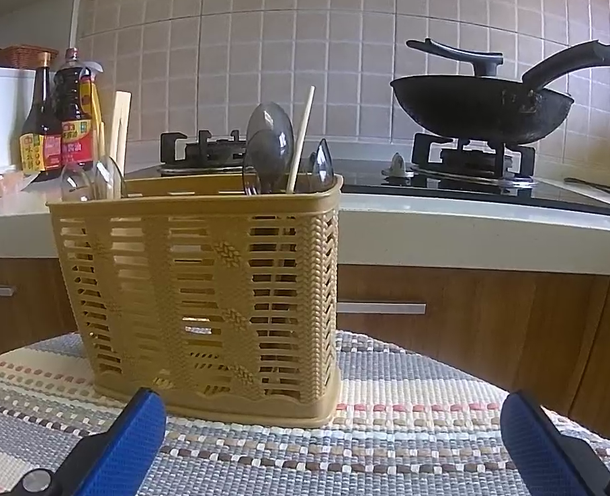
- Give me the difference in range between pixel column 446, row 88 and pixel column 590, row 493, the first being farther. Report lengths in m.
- Subtracting the depth of pixel column 590, row 493 from that of pixel column 446, row 88 gives 0.478 metres.
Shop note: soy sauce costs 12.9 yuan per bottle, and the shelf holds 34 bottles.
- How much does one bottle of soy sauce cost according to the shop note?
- One bottle of soy sauce costs 12.9 yuan.
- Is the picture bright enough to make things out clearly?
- Yes, the scene is evenly lit and most things are easy to make out, though the image is a little soft.
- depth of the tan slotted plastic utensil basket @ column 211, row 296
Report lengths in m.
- In this image, the depth of the tan slotted plastic utensil basket @ column 211, row 296 is roughly 0.222 metres.
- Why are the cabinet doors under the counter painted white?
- They aren't white; the cabinets under the counter are brown with a wood look.
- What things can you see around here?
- I can see a tan basket holding spoons and chopsticks, a black wok on a gas stove, two dark sauce bottles, a tiled wall, wooden cabinets and a striped woven cloth.
